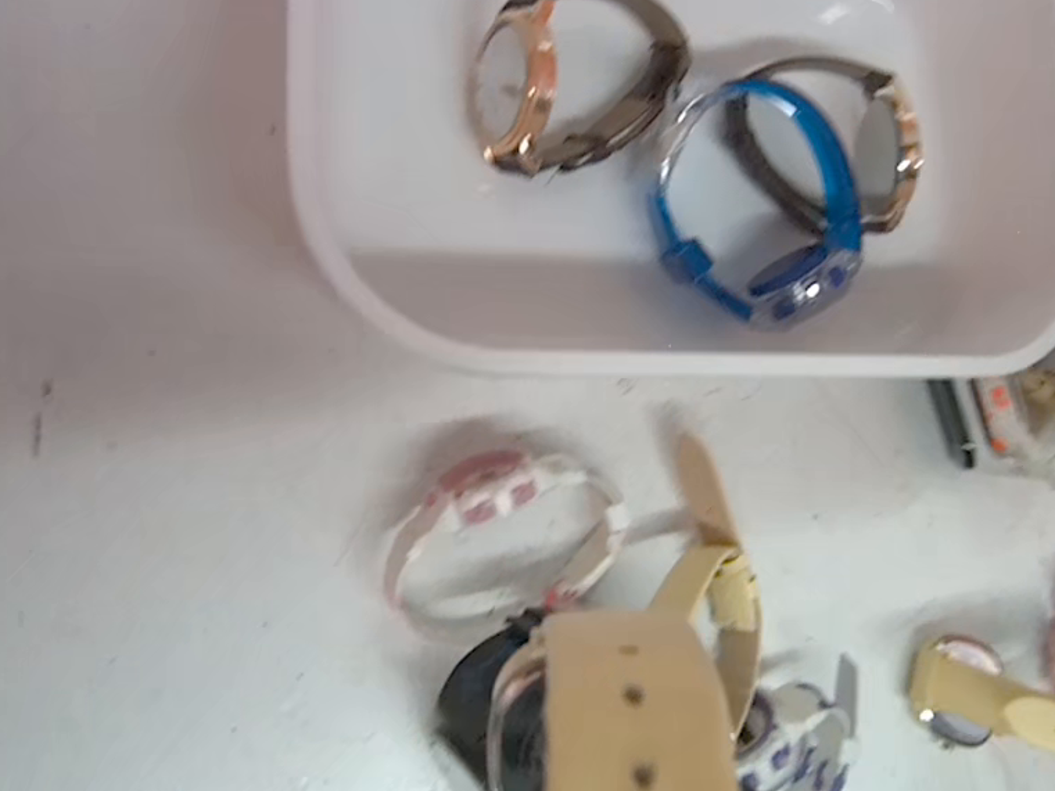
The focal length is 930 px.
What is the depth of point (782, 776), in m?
0.27
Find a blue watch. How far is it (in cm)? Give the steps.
Location: (799, 284)
Opposite edges: (728, 82), (782, 325)
Apparent size = √((782 - 728)² + (325 - 82)²) = 249 px
Physical size ≈ 7.9 cm
Depth = focal length · physical size / apparent size = 930 · 7.9 / 249 = 29.5 cm
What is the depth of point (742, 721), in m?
0.28
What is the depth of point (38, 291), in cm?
24.3
